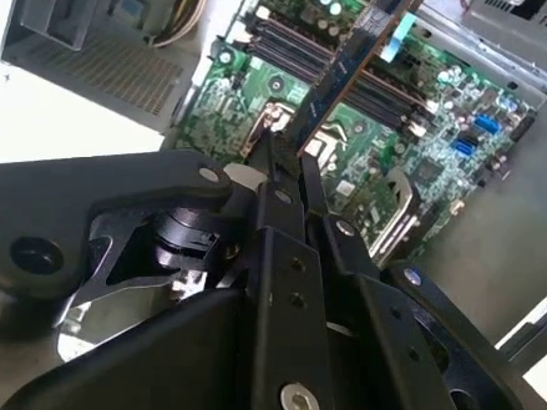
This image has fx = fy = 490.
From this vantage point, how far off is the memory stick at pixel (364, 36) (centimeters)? About 15.0cm.
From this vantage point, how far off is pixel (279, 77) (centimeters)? About 37.1cm.
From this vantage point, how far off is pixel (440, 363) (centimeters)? About 10.2cm.
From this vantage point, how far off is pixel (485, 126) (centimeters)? About 38.7cm.
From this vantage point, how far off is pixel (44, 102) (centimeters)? About 23.2cm.
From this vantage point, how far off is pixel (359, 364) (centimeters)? About 8.6cm.
